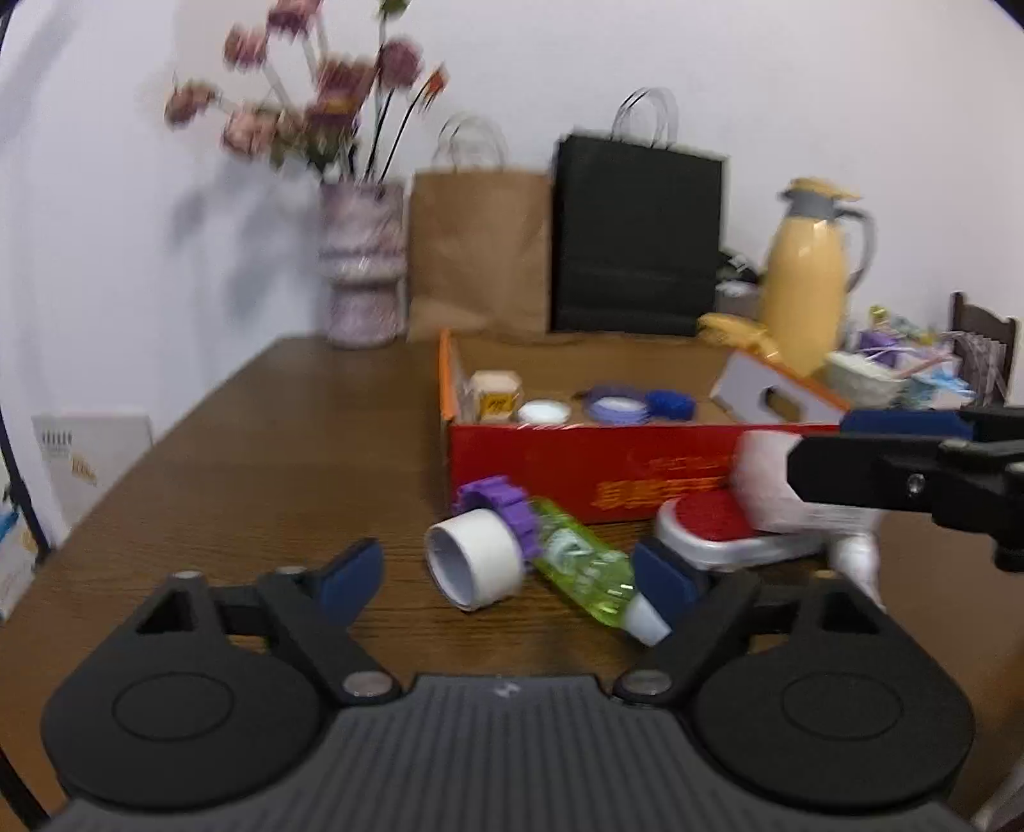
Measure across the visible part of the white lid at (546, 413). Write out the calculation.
True size ≈ 4.7 cm
Edge pixels: (517, 413), (571, 413)
Size in pixels = 571 − 517 = 54 px
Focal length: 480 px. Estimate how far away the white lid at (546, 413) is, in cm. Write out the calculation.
Depth = focal length × true size / size in pixels = 480 × 4.7 / 54 = 41.8 cm
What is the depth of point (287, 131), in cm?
50.1
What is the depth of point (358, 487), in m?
0.323
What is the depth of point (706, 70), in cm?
61.6
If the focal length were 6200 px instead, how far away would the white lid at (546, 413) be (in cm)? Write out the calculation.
Depth = focal length × true size / size in pixels = 6200 × 4.7 / 54 = 539.6 cm
